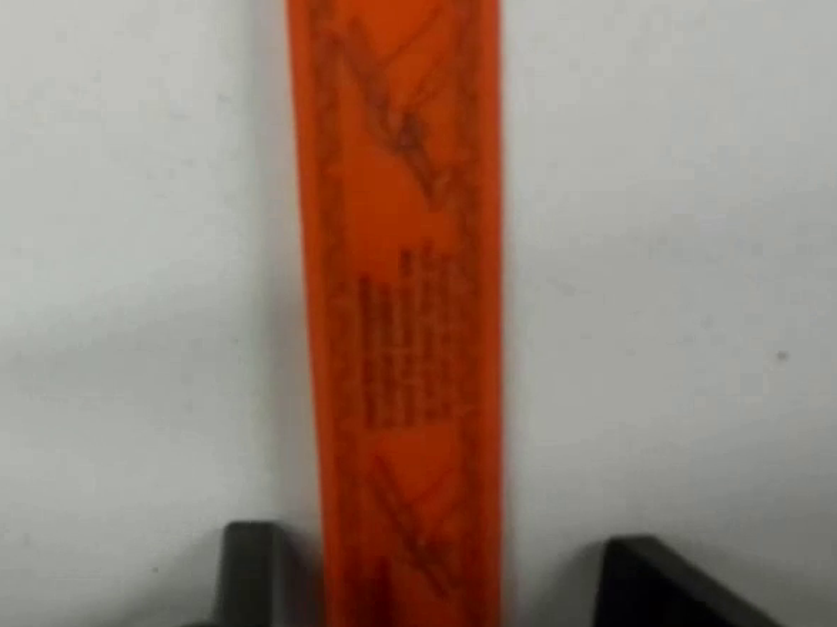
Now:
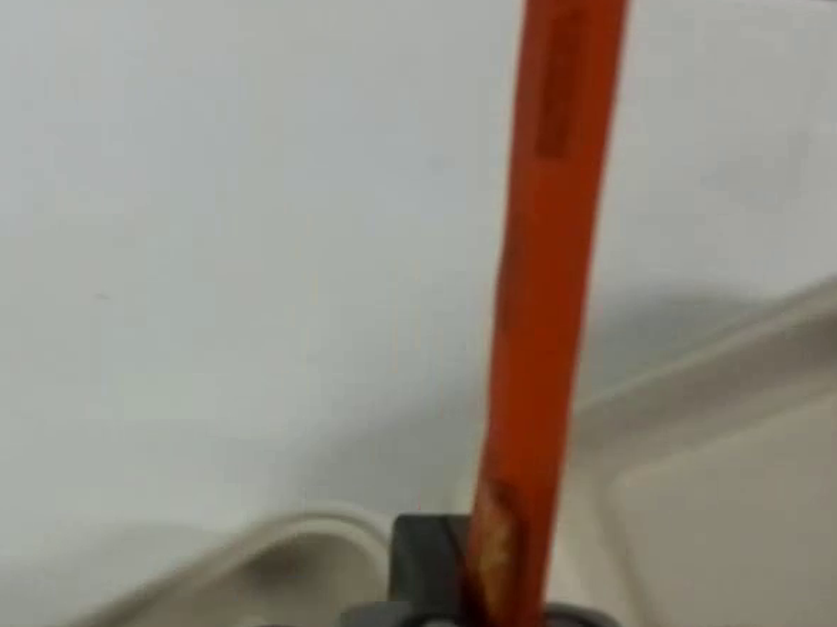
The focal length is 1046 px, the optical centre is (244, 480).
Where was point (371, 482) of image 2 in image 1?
out of view
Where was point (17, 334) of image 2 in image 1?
[651, 446]
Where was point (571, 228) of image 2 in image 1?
moved
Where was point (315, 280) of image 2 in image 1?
out of view
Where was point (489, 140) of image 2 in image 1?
out of view
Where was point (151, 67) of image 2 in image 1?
out of view
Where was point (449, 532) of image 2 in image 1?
on the gripper
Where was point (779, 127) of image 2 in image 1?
out of view
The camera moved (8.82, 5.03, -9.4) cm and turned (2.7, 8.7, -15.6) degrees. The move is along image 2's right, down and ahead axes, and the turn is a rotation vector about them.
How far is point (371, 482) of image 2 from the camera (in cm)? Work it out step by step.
Match in image 1: out of view, so can't triangulate
Depth by eye ≈ 26.2 cm
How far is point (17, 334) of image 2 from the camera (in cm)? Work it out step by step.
Match in image 1: (651, 446)
Lens distortion: small
With the camera's turn undone = (651, 446) rotated by (-2.7, -8.7, 15.6) degrees = (467, 580)
Shift in x = 467 − 17 = 450 px
Pixels from centre = 467 − 244 = 223 px
Depth = (focal length × move right − pixels from centre × move ahead) / shift = (1046 × 8.82 − 223 × (-9.4)) / 450 = (9225.72 − (-2096.2)) / 450 = 11321.92 / 450 = 25.2 cm
